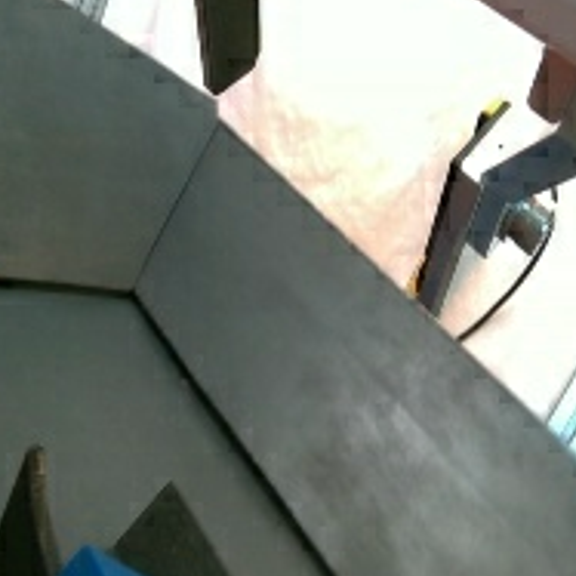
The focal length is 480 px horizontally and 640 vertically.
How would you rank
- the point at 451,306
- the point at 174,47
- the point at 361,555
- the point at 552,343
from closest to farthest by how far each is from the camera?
the point at 361,555
the point at 552,343
the point at 451,306
the point at 174,47

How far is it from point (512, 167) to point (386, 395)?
1.141 feet

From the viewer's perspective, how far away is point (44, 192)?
0.417 m

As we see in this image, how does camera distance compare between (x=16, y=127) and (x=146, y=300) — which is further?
(x=146, y=300)

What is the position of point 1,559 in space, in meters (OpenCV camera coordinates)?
(-0.114, 0.081, 0.196)

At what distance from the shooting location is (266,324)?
0.471m

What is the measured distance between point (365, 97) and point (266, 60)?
166 mm

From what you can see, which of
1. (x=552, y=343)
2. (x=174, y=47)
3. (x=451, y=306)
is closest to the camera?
(x=552, y=343)

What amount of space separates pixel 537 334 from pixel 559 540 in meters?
0.184

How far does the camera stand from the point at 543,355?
19.93 inches

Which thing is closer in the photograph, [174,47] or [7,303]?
[7,303]

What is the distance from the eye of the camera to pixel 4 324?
1.177 ft

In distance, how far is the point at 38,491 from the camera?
19.0cm

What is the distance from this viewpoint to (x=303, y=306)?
481 millimetres

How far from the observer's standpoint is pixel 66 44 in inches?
17.46

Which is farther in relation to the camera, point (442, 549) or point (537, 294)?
point (537, 294)

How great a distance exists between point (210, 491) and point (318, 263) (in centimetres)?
21.5

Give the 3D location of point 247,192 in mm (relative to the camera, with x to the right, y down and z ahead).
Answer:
(-47, -84, 560)

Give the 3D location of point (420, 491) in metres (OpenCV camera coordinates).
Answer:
(0.107, 0.123, 0.392)

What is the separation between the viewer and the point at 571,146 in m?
0.092

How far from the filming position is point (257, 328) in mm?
469

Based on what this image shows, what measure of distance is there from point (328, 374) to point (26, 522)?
0.952ft

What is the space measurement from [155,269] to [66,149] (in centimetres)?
12.4
